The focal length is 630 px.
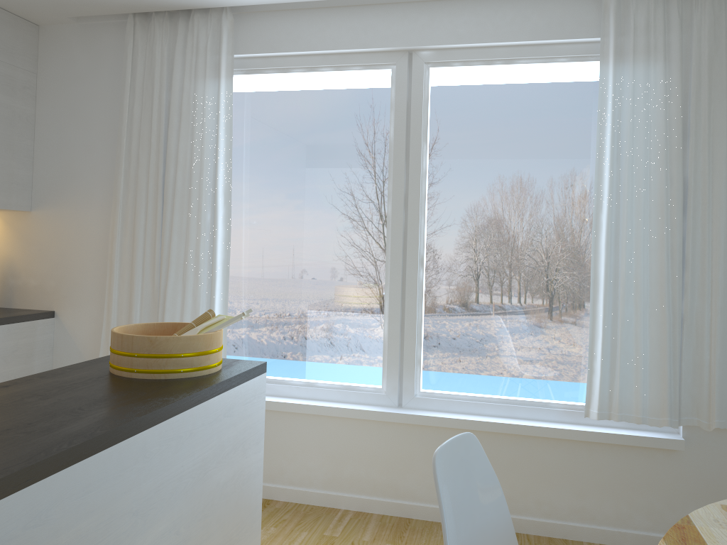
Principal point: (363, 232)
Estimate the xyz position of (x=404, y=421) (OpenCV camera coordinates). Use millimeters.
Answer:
(210, 968, 3229)

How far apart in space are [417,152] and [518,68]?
0.68 meters

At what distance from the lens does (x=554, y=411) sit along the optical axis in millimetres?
3160

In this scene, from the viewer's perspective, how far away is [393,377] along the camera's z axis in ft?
11.0

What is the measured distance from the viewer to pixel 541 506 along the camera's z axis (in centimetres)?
310

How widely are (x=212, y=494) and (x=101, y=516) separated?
573 mm

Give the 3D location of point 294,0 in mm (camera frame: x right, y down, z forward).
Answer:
(-367, -1245, 3362)

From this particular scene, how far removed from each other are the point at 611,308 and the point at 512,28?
1.48 meters

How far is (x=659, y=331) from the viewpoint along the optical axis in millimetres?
2891

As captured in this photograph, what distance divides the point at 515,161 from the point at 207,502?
7.23ft

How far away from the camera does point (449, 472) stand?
1.60 m

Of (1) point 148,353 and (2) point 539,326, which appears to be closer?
(1) point 148,353

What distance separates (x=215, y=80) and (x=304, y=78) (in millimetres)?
507

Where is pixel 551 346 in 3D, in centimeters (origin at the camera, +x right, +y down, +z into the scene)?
(96, 58, 320)

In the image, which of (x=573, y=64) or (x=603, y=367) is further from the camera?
(x=573, y=64)

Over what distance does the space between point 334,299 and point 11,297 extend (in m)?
2.05

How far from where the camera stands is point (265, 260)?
11.8 ft

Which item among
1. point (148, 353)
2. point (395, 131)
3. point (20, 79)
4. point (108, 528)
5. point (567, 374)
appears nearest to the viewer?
point (108, 528)

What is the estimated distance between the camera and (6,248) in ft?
12.8

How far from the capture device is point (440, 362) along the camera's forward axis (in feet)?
10.9

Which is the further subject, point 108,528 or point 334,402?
point 334,402

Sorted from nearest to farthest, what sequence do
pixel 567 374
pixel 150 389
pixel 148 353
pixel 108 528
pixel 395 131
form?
pixel 108 528, pixel 150 389, pixel 148 353, pixel 567 374, pixel 395 131

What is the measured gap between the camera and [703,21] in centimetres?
294
